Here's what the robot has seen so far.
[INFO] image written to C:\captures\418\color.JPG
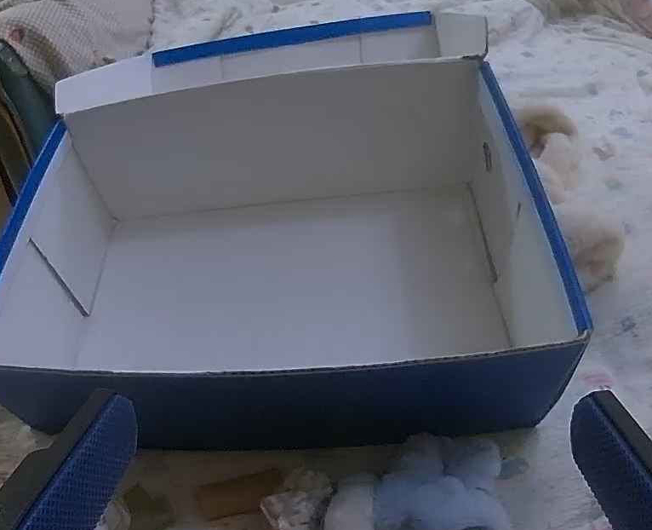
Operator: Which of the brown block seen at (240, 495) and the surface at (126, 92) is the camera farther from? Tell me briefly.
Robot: The surface at (126, 92) is further away.
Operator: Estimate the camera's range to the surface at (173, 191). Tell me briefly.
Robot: It's roughly 43.5 cm from the lens.
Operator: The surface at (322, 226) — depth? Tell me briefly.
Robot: It's 42.3 cm away.
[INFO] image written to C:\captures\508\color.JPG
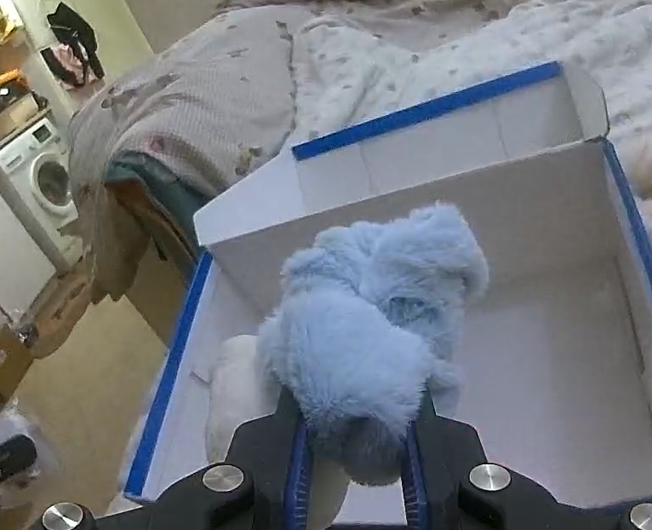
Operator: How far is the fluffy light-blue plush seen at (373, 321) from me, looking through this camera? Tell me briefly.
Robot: 11.6 cm from the camera.
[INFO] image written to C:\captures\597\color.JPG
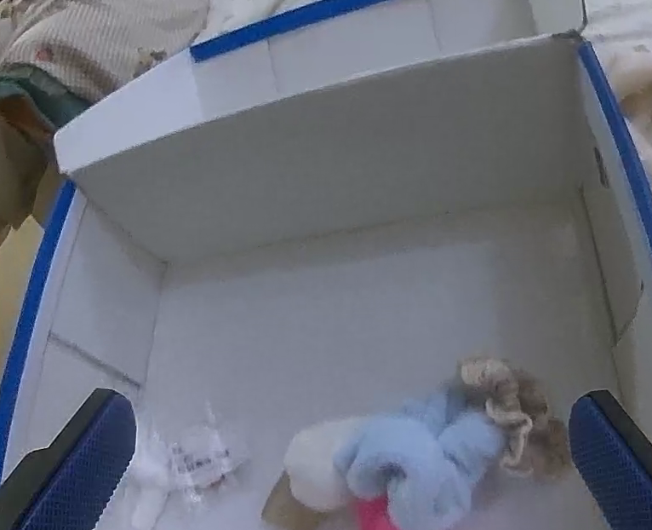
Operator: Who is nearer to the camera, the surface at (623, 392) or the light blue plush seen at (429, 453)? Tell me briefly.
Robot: The light blue plush seen at (429, 453) is the nearer one.
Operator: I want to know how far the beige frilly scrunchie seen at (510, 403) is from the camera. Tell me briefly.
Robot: Around 22.9 cm.
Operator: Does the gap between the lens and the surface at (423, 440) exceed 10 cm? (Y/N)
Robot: Y
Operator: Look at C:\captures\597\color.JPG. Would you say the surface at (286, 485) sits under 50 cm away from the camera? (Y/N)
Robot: Y
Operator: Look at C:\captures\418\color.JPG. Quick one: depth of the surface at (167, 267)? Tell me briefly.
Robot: Around 41.9 cm.
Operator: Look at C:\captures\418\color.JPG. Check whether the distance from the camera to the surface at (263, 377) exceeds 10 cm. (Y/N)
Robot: Y
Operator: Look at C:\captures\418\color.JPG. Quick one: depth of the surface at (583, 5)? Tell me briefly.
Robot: Its depth is about 95.5 cm.
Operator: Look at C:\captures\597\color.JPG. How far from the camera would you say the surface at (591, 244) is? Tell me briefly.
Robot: It's about 28.2 cm away.
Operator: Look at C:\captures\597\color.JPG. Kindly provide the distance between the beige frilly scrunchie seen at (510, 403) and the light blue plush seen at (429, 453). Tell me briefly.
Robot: I'd say 5.3 cm.
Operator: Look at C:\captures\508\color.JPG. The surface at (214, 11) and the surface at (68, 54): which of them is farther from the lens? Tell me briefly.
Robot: The surface at (68, 54), by depth.
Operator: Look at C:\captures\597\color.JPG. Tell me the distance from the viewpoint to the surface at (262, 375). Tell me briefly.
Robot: Estimated at 33.3 cm.
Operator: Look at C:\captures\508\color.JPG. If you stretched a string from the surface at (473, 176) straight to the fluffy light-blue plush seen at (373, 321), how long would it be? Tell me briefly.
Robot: ~25.6 cm
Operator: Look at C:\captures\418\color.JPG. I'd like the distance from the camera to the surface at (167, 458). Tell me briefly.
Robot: Close to 30.9 cm.
